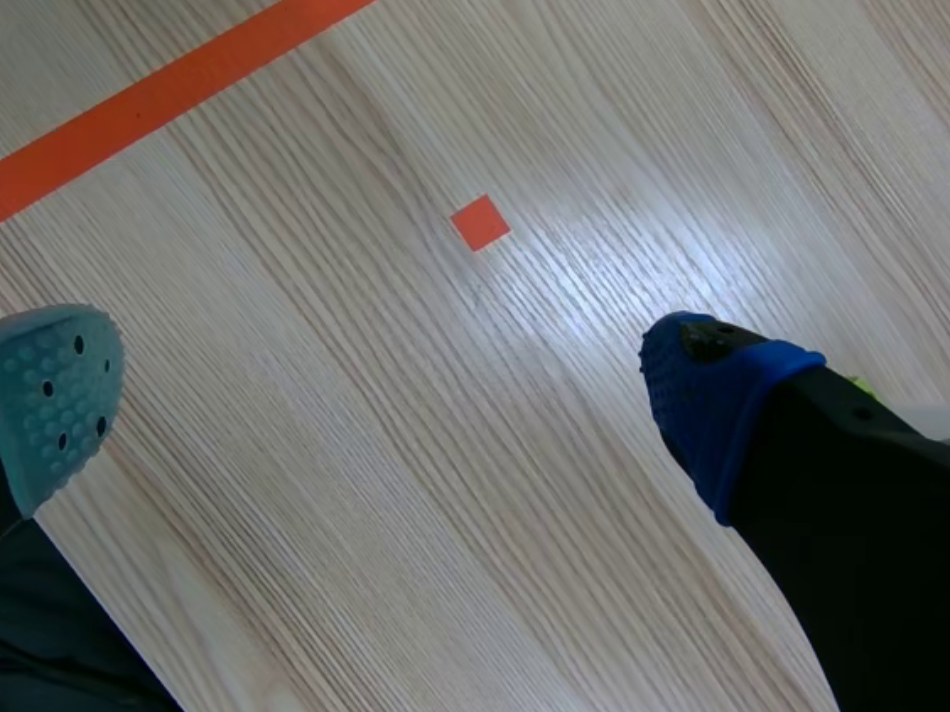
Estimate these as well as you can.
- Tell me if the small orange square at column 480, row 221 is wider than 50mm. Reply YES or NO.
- NO.
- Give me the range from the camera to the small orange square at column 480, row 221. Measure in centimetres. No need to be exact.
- Approximately 29cm.
